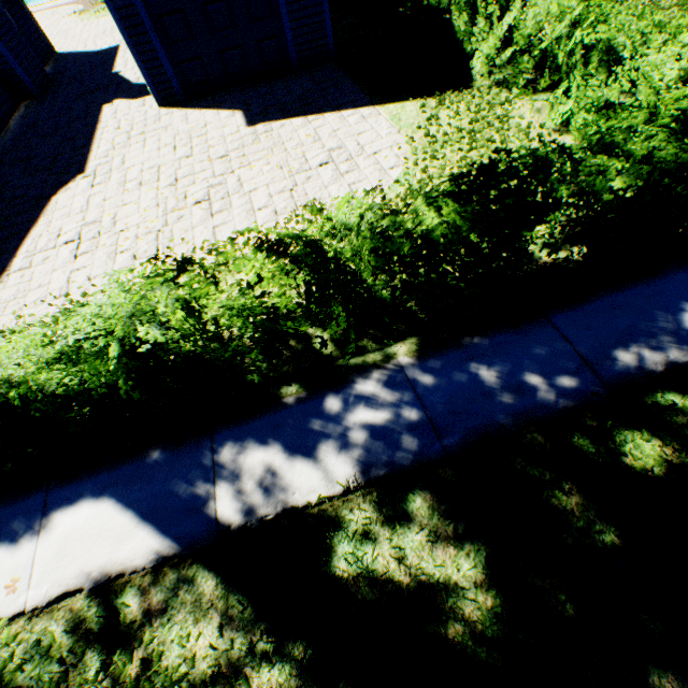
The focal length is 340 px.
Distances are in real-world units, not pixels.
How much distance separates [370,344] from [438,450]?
149 centimetres

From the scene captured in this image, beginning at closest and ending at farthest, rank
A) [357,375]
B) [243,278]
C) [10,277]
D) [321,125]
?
[357,375] → [243,278] → [10,277] → [321,125]

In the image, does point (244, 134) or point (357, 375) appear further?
point (244, 134)

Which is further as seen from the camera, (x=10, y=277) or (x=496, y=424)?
(x=10, y=277)

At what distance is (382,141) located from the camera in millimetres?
6945

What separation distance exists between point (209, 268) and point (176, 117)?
26.3 ft

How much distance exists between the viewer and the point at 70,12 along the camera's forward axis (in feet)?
67.8

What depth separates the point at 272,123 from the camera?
813cm

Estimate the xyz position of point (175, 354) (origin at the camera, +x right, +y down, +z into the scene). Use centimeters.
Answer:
(-152, 9, 311)

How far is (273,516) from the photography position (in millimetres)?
3182

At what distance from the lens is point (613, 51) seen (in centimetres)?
506

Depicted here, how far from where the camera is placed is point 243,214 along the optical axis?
243 inches

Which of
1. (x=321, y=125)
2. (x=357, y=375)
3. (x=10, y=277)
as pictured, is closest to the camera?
(x=357, y=375)

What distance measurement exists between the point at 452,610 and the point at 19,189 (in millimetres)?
11402

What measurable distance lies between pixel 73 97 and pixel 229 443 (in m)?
14.2

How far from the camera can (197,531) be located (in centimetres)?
320

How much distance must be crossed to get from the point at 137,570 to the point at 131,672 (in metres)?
0.70

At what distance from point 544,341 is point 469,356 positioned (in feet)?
2.76

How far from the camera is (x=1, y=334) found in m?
5.25

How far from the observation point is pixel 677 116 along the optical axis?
3555 millimetres

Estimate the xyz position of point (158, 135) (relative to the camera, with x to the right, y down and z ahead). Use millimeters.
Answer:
(-4645, -5211, 8617)

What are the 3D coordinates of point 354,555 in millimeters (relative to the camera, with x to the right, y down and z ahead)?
(87, 1791, 2916)

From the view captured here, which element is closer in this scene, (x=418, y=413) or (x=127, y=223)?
(x=418, y=413)
